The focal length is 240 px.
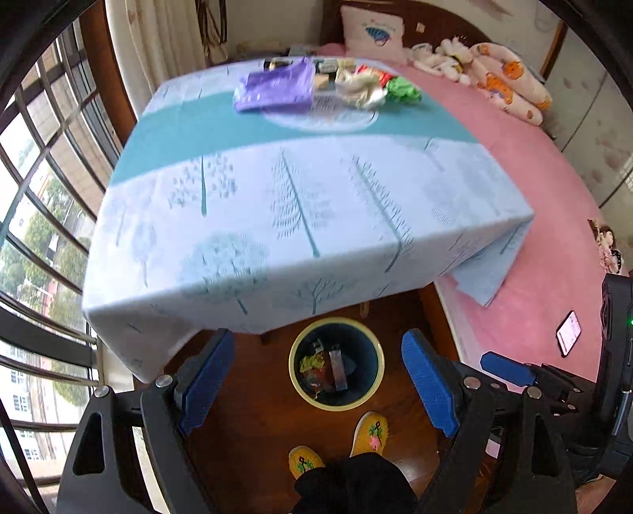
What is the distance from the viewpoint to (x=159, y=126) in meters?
0.313

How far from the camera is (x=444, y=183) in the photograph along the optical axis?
278mm

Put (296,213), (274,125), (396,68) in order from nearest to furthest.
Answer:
(296,213)
(274,125)
(396,68)

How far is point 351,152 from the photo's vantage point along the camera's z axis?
287 mm

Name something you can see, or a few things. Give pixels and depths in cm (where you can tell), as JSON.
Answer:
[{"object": "table", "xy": [300, 189], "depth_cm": 25.0}, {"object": "round bin", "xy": [336, 405], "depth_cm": 51.6}, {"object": "barred window", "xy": [40, 237]}, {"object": "purple plastic bag", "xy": [276, 89], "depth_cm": 30.1}, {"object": "cream crumpled wrapper", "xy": [362, 89], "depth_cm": 32.1}, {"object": "phone", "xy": [569, 332]}]

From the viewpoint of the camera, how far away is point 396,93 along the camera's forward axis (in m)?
0.362

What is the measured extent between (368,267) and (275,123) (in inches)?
9.78

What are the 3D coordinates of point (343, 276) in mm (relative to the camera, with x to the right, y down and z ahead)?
(29, 9, 250)

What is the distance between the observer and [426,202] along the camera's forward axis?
0.257m

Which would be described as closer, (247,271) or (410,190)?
(247,271)

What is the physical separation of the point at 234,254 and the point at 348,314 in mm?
692

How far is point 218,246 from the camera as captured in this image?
0.214 m

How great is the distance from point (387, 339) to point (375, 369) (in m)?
0.260

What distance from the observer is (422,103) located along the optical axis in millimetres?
400

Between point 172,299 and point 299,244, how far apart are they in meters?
0.130

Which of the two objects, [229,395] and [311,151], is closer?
[311,151]

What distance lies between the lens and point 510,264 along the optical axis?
354mm

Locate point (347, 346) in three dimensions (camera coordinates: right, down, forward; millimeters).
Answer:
(104, 255, 747)
